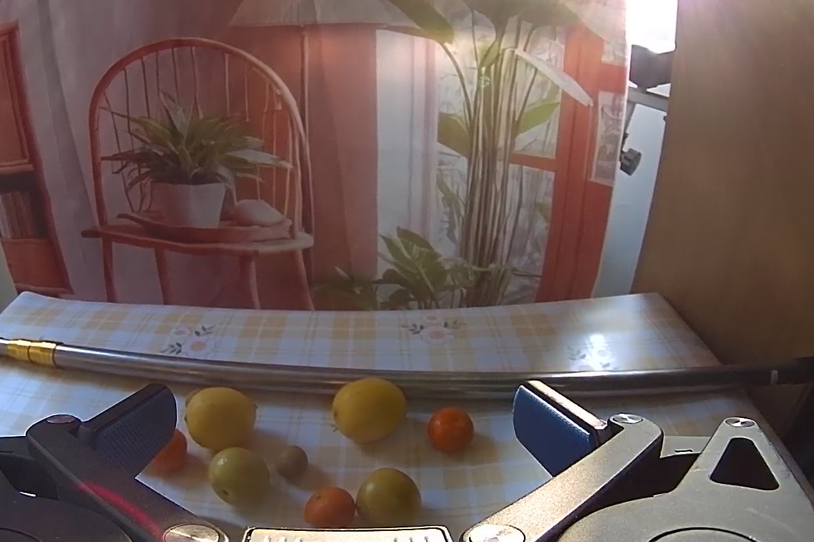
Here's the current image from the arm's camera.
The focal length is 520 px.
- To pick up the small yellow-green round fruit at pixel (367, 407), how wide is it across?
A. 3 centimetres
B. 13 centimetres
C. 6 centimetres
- C
